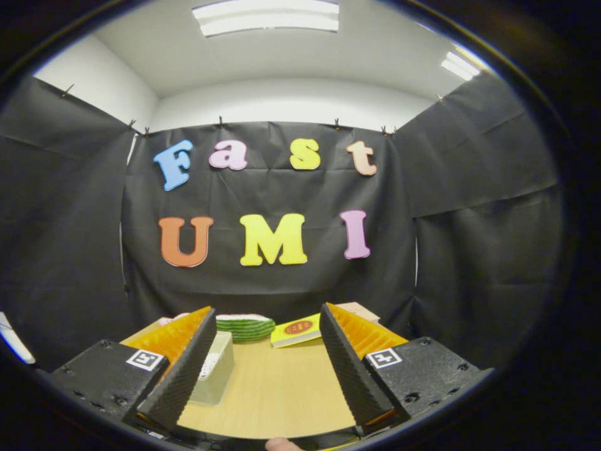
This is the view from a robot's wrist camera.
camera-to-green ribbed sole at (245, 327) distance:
67cm
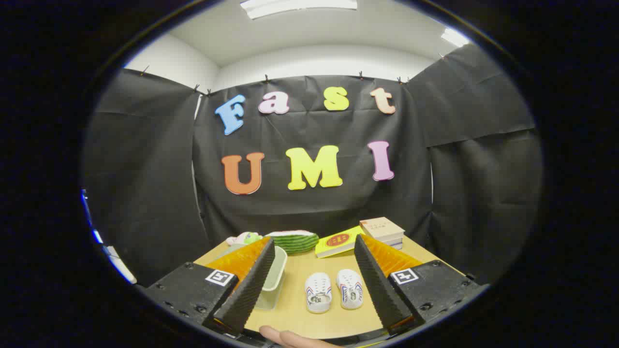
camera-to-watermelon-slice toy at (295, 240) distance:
71cm
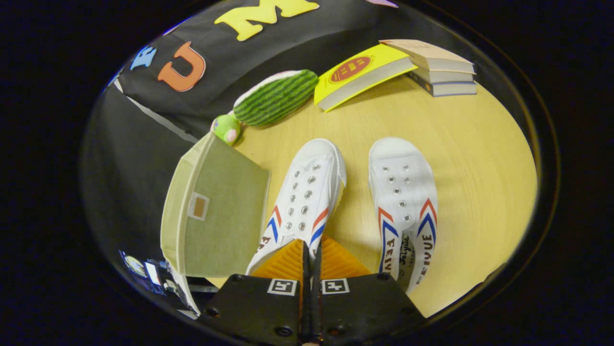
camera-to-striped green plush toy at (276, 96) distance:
35cm
